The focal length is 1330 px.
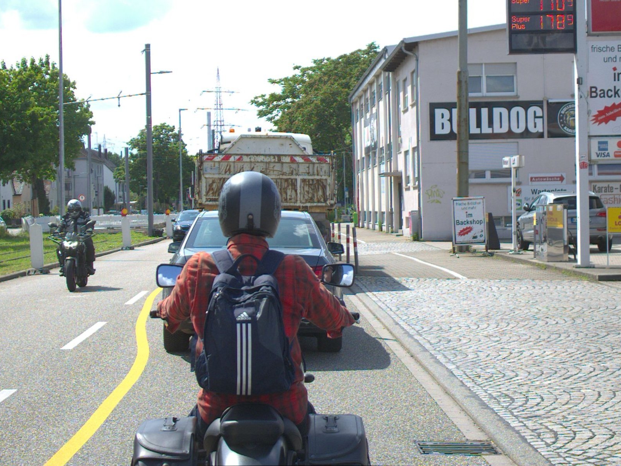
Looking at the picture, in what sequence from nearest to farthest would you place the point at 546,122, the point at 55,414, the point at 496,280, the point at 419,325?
the point at 55,414
the point at 419,325
the point at 496,280
the point at 546,122

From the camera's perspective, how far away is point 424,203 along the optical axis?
53130mm

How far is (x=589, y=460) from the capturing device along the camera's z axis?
7.97 meters

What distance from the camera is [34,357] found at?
13.4 metres

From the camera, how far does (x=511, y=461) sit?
26.7 ft

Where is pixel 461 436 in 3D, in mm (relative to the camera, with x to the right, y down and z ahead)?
(1025, 1369, 9040)

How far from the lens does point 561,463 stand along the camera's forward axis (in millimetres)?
7993

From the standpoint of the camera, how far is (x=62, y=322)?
56.7ft

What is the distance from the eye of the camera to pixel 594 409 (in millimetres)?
9727

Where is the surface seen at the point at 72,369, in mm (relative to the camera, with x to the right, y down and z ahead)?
(-2223, 1268, 12390)

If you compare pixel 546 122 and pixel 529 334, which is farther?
pixel 546 122

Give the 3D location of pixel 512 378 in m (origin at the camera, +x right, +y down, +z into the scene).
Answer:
(1.77, 1.26, 11.62)

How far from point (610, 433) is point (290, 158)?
15458mm

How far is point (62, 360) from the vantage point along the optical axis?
42.8 ft

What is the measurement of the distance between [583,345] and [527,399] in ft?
12.2

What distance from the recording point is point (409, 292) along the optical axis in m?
22.4

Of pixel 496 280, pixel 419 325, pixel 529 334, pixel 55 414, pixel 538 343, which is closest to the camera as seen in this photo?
pixel 55 414

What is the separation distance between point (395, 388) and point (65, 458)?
3941 mm

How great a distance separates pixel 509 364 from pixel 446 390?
1.34 meters

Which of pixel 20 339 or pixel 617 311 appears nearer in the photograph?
pixel 20 339

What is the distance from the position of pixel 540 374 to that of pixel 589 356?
4.08 ft

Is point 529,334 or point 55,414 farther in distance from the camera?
point 529,334

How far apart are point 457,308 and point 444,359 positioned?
603 centimetres
